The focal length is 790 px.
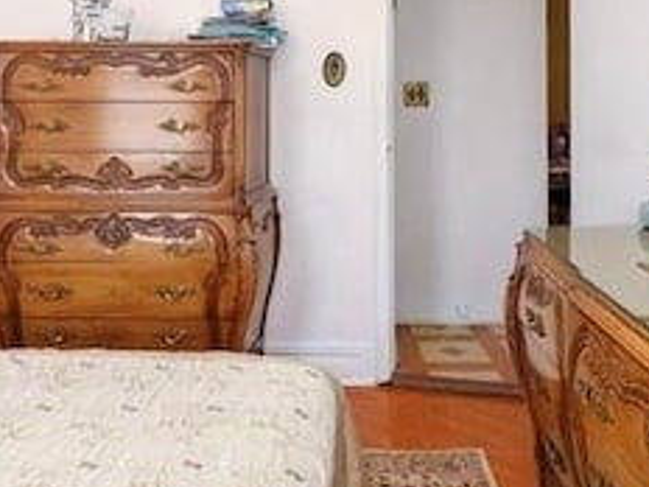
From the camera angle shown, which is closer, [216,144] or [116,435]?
[116,435]

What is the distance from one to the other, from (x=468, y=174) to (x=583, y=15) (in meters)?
1.41

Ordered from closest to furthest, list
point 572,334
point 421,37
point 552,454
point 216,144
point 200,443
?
point 200,443 < point 572,334 < point 552,454 < point 216,144 < point 421,37

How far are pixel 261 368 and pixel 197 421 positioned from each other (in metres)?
0.30

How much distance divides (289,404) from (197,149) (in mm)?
1385

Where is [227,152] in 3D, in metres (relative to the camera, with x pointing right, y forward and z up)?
(-0.34, 2.66, 0.32)

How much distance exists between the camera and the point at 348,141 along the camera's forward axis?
317 cm

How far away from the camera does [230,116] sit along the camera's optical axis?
2.65m

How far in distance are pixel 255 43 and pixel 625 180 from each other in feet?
4.39

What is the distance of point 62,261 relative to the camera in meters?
2.66

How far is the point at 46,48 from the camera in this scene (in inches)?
102

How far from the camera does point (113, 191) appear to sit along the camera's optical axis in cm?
266

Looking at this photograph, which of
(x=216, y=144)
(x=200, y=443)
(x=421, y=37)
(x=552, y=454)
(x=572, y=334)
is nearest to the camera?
(x=200, y=443)

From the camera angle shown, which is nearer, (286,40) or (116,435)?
(116,435)

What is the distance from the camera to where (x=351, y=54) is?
10.2ft

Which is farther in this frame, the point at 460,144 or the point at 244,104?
the point at 460,144

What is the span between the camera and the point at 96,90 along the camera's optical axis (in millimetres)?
2624

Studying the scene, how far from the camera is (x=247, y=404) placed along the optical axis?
4.79ft

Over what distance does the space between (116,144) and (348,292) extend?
1.16 meters

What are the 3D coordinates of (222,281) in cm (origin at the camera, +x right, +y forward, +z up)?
(-35, 269, -11)

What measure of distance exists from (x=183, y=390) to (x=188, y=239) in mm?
1197

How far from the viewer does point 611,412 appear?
1.43 metres

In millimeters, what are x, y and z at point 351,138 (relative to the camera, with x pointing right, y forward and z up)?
(101, 3170, 438)
